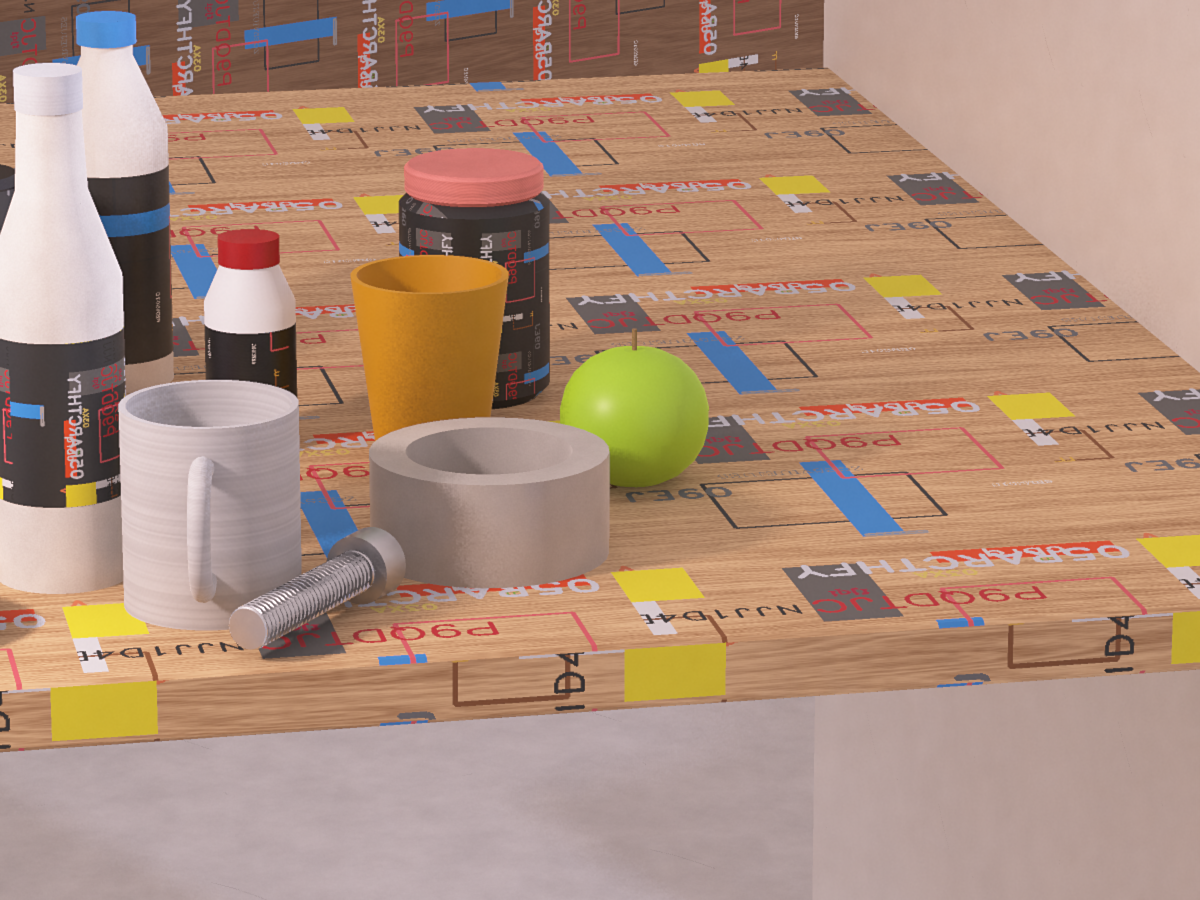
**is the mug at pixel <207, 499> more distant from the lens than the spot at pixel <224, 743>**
Nope

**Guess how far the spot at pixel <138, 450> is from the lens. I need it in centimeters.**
212 centimetres

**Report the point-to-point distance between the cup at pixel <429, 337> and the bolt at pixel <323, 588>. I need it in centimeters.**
25 centimetres

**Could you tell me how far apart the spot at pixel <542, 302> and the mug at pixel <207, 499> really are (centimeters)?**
42 centimetres

